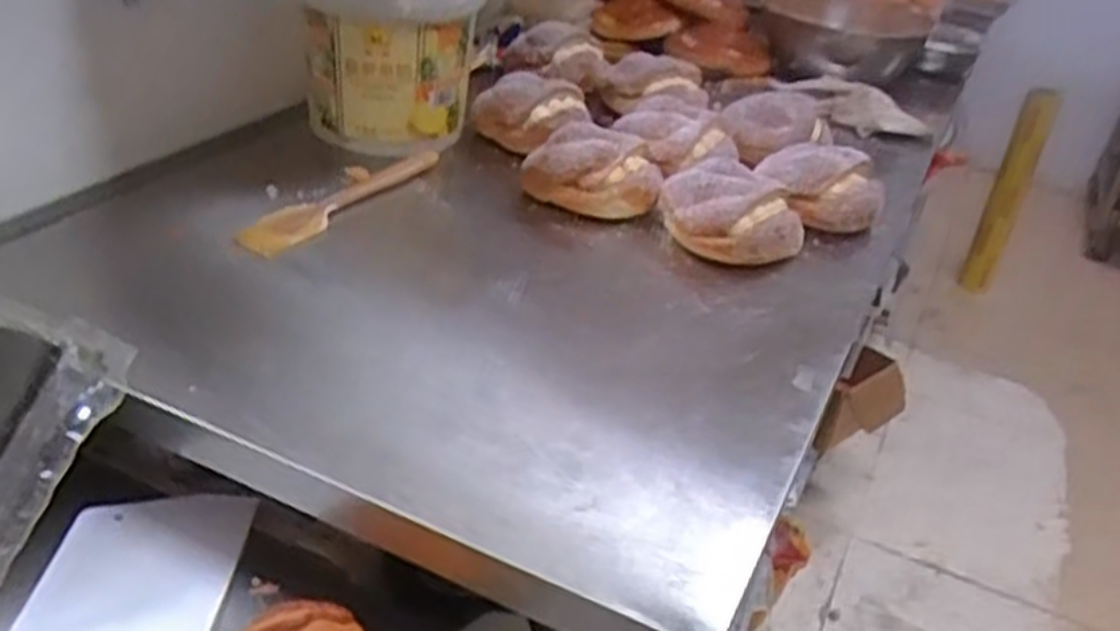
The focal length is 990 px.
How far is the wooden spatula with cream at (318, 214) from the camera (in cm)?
96.4
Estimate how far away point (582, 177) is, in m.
0.99
